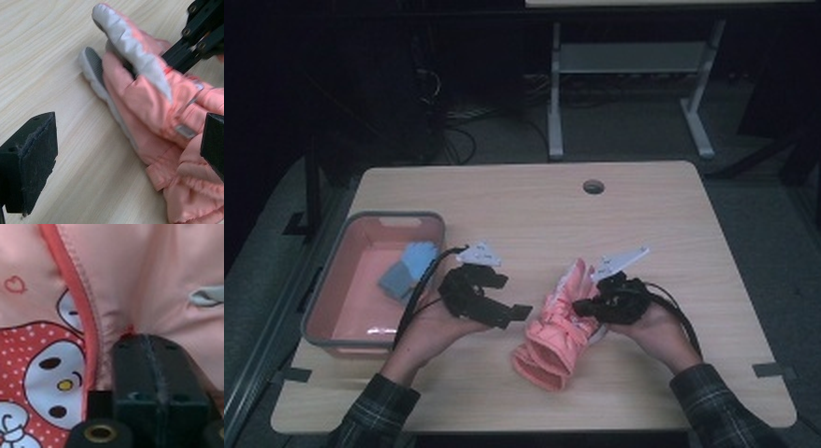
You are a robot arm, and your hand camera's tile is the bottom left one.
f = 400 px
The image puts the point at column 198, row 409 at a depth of 8 cm.
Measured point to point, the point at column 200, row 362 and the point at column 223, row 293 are 2 cm apart.
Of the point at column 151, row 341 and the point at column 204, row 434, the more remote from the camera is the point at column 151, row 341.
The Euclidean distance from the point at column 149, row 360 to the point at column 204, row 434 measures 3 cm.
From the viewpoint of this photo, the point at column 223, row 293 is 10 cm away.
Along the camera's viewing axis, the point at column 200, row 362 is 10 cm out.
